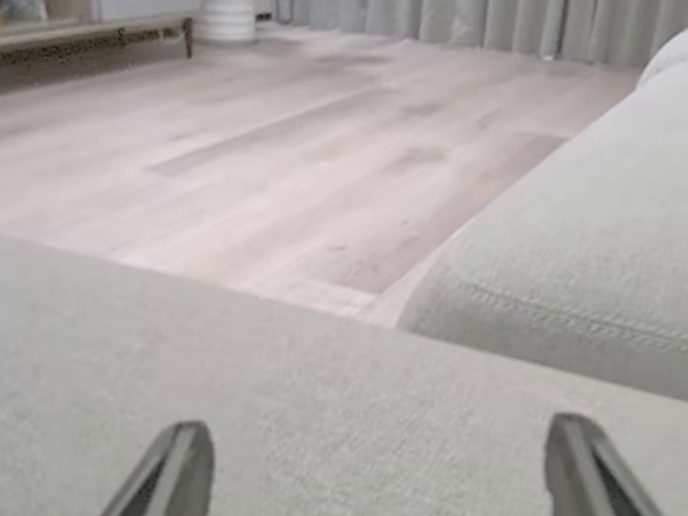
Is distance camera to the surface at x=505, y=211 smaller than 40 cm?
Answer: no
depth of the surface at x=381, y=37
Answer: 379 cm
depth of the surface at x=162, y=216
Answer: 159 cm
